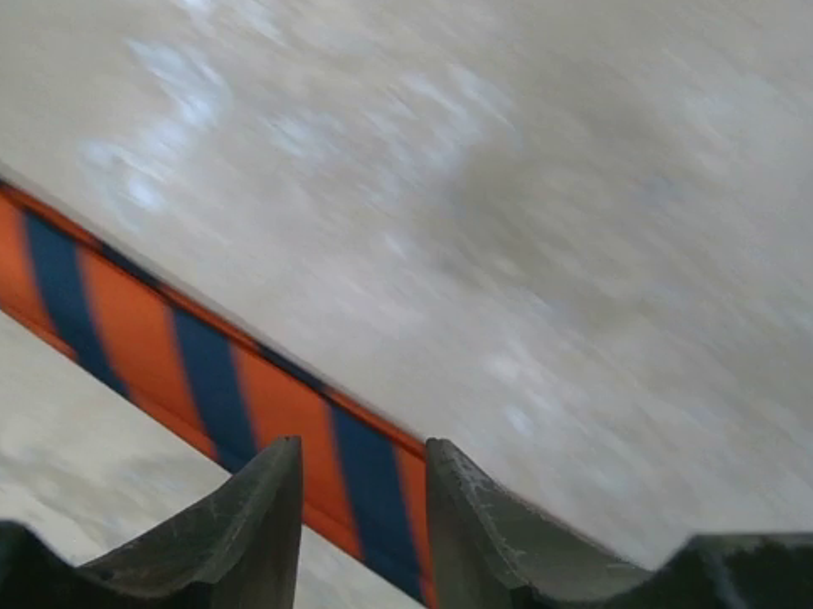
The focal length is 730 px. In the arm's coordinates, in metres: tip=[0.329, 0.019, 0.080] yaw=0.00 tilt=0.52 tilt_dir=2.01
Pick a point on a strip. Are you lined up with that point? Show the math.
Strip: at (217, 384)
Where the gripper would land: (419, 326)
Error right in the image ≈ -0.062 m
Error up in the image ≈ -0.023 m
Image right, in the arm's axes = (cos(yaw), sin(yaw)) = (cos(0.00), sin(0.00)) = (1.000, 0.000)
Image up, in the arm's axes = (-sin(yaw), cos(yaw)) = (0.000, 1.000)
Move = error right × image right + error up × image up = -0.062 × (1.000, 0.000) + (-0.023) × (0.000, 1.000) = (-0.062, -0.023) m
Target = tip + move = (0.329, 0.019) + (-0.062, -0.023) = (0.267, -0.004) m
Distance to move = √((-0.062)² + (-0.023)²) = 0.066 m
Lined up (within 0.02 m)? 0.066 ≥ 0.02, so no
